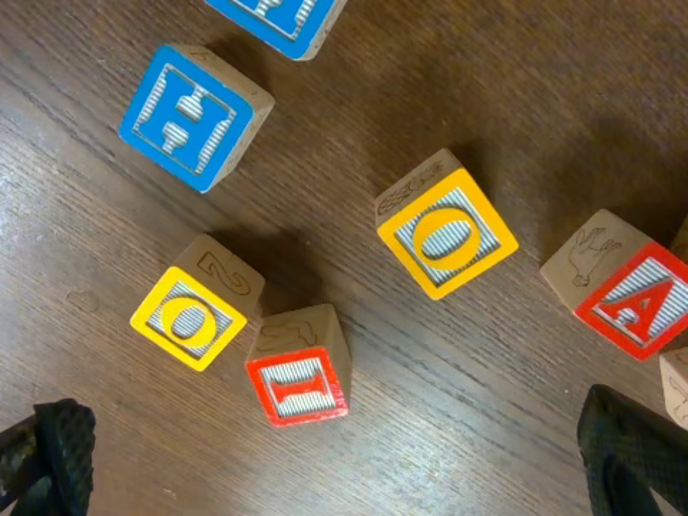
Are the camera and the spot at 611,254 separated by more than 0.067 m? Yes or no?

yes

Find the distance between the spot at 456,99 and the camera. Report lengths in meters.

0.148 m

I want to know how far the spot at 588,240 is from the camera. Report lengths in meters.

0.154 m

